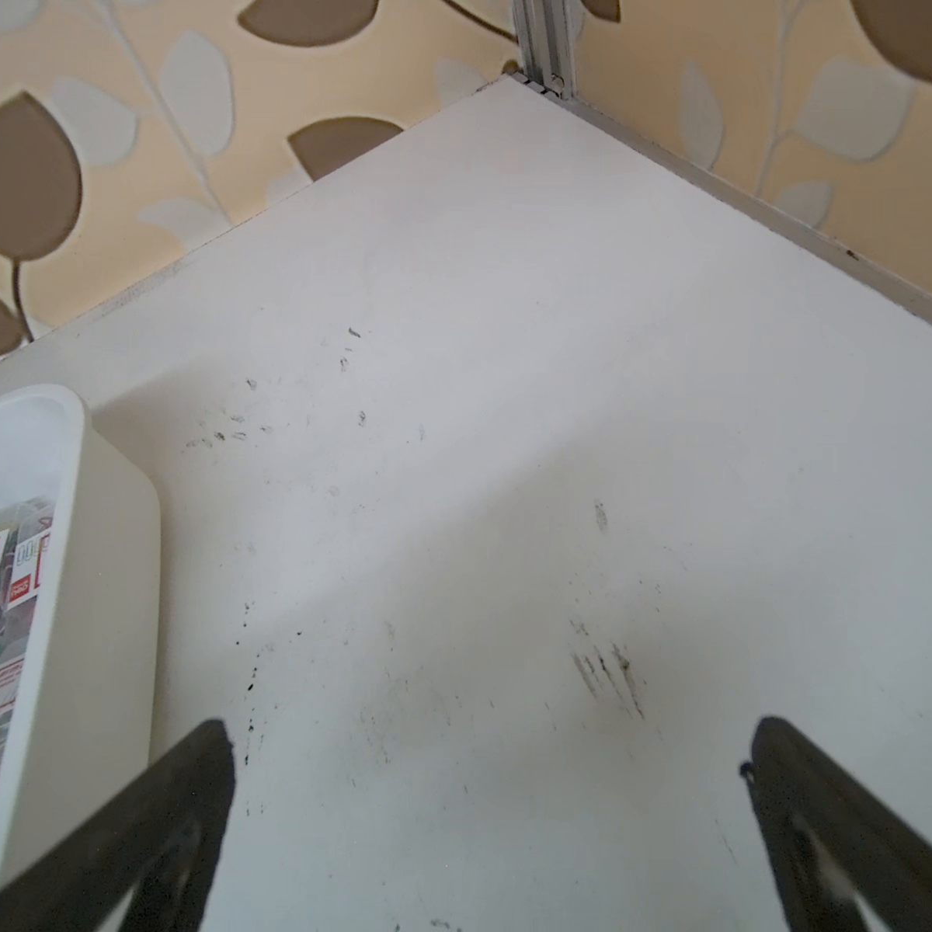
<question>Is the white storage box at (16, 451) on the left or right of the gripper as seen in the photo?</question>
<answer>left</answer>
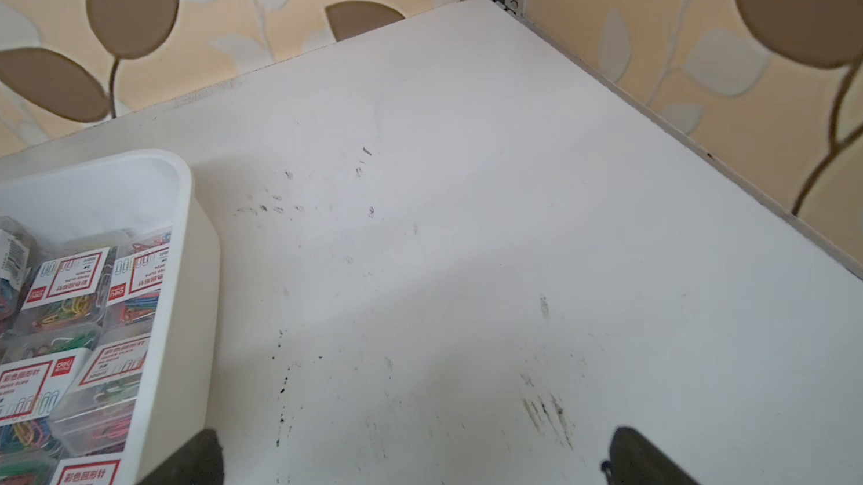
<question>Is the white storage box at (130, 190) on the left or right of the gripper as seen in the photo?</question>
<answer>left</answer>
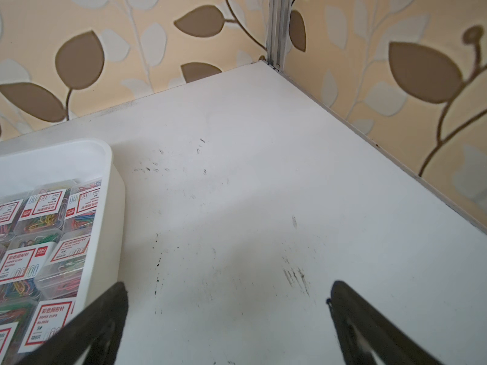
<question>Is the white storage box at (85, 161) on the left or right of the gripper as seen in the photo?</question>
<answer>left</answer>
